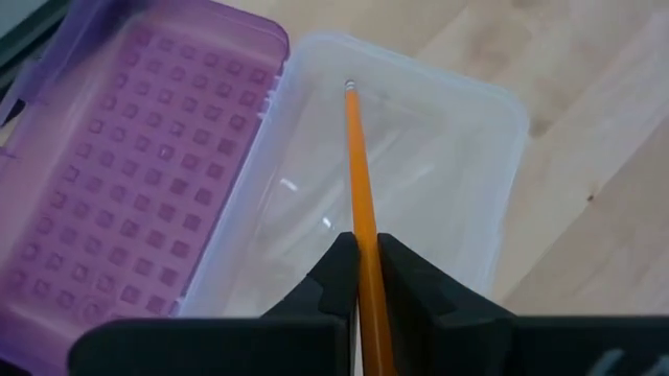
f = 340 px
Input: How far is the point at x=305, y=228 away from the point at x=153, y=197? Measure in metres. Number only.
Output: 0.094
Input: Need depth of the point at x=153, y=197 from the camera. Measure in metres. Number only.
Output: 0.202
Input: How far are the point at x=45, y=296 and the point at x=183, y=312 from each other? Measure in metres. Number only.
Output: 0.080
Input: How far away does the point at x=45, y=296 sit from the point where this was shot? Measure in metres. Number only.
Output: 0.189
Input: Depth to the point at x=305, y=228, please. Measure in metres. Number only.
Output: 0.198
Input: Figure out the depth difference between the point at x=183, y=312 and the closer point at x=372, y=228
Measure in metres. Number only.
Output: 0.085
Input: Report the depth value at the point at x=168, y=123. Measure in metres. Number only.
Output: 0.212
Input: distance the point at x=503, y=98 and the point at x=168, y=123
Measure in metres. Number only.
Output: 0.212
